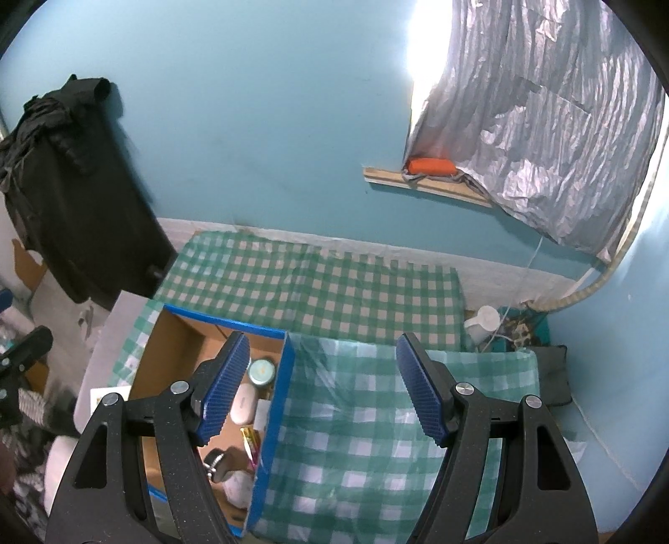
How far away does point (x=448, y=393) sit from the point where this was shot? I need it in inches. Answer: The camera is 2.9 inches from point (x=448, y=393).
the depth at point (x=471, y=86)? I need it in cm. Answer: Its depth is about 45.2 centimeters.
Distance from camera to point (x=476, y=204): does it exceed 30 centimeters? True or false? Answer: true
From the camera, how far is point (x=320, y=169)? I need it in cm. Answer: The depth is 73.6 centimeters.
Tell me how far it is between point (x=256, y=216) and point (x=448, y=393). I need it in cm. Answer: approx 97.5 centimeters
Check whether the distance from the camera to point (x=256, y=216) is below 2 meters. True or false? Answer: true
